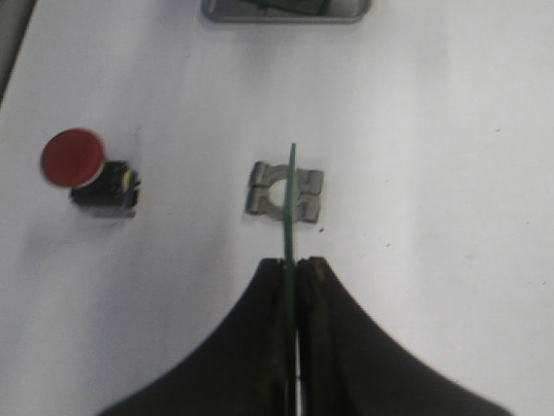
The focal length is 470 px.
How much distance lies between the surface at <162, 315> and the surface at <132, 364>, point to point, in centimetres?
Answer:
Around 3.6 centimetres
What's the camera's distance to the surface at <132, 364>, in centimetres?
Answer:
Around 32.6 centimetres
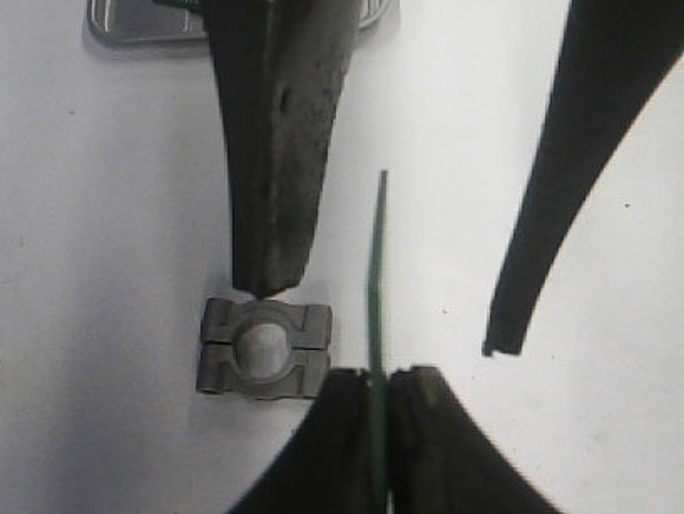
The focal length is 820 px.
How much distance lies between the surface at <74, 22> and the surface at <537, 228>, point to point, in centimetres?
Answer:
Around 35.1 centimetres
What's the camera's distance to the surface at <214, 196>, in centimetres?
Answer:
Around 37.2 centimetres
